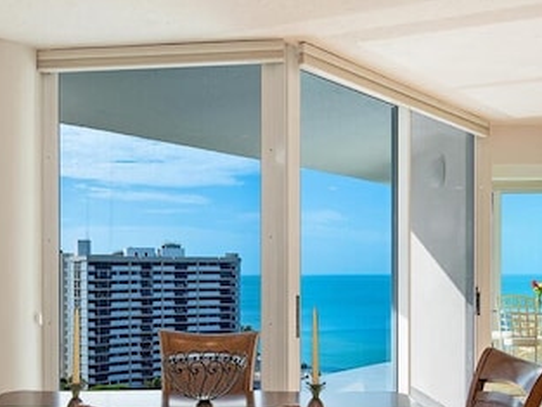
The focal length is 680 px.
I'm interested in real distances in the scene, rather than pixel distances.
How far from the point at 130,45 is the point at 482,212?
9.75 ft

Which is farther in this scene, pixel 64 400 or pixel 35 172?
pixel 35 172

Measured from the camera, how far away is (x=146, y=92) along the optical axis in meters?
3.96

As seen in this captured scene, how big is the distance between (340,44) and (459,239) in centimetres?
211

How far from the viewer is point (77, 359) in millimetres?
1946

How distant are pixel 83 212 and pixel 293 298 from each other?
1298 millimetres

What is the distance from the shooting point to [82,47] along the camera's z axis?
3.76 m

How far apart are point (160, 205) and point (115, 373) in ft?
3.27

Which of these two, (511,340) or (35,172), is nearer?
(35,172)

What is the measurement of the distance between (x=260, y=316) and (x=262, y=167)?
0.83 meters

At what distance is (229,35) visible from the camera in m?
3.69

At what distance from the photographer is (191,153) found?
13.0 ft

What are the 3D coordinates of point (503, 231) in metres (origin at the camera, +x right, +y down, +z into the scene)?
(3.12, 0.40, 9.50)

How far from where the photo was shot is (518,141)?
20.3 ft

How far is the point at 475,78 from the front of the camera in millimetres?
4663

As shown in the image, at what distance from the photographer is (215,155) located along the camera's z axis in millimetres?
3931

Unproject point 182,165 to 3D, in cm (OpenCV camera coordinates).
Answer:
(-52, -21, 394)

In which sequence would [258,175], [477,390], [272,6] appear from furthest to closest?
[258,175], [272,6], [477,390]

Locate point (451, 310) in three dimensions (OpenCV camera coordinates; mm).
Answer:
(1351, 820, 5210)

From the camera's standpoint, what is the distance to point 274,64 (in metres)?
3.82

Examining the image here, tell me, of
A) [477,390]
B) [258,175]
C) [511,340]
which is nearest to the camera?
[477,390]

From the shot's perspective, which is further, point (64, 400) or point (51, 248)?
point (51, 248)

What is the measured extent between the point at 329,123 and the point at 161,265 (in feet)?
4.62
